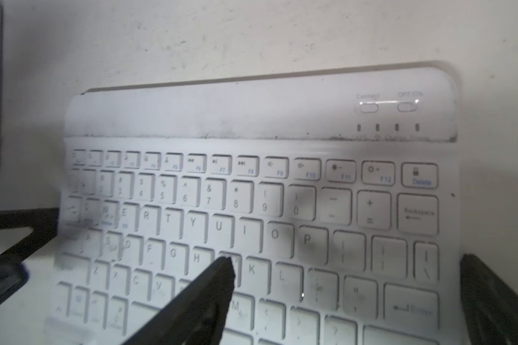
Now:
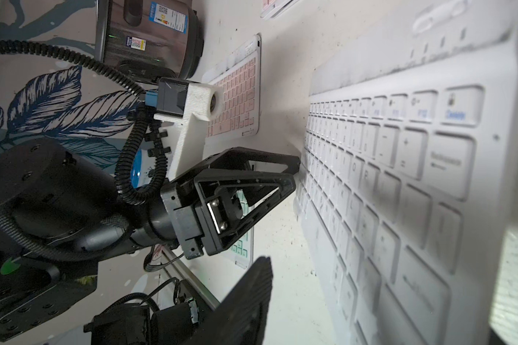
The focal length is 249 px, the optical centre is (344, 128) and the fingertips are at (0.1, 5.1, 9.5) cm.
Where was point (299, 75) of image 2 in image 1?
[73, 75]
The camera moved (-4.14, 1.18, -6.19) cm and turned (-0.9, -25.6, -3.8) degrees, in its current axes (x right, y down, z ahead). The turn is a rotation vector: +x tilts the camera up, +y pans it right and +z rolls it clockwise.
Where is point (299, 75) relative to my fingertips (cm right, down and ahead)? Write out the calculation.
In image 1: (73, 75)
Lens distortion: small
With the camera's turn undone = (73, 75) rotated by (0.9, 25.6, 3.8) degrees = (247, 76)
Disparity in x = 247 - 299 = -52 px
Pixels from centre = 247 - 344 = -97 px
Depth = (focal length * move right - pixels from centre * move ahead) / disparity = (249 * (-4.14) - (-97) * (-6.19)) / (-52) = (-1030.86 - 600.43) / (-52) = -1631.29 / (-52) = 31.4 cm
Right of the camera: about -5.6 cm
Down from the camera: about -6.2 cm
Offset = (right, down, depth) - fingertips = (-5.6, -6.2, 31.4) - (0.1, 5.1, 9.5) = (-5.7, -11.3, 21.9) cm
Is that point where the fingertips would close? no
